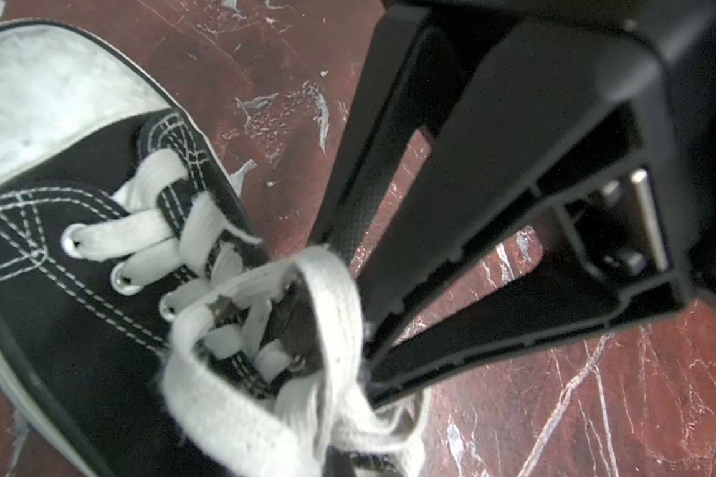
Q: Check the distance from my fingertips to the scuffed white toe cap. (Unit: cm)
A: 12.6
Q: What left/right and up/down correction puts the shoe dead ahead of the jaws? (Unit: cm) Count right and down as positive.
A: -6.0, -1.5
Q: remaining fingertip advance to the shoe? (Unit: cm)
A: 4.2
